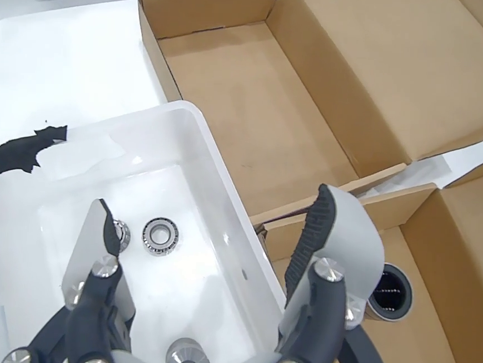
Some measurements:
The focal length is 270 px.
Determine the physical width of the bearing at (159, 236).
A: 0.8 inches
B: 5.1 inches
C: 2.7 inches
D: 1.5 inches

D

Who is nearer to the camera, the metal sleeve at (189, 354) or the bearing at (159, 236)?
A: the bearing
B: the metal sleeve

B

